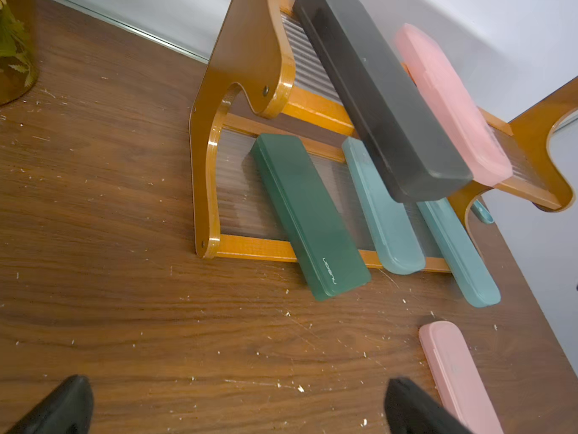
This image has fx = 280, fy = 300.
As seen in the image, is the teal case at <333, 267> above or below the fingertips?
Above
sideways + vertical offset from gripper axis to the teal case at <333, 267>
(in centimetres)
8.9 centimetres right, then 8.7 centimetres down
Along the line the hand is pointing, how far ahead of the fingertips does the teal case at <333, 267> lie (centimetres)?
Roughly 18.2 centimetres
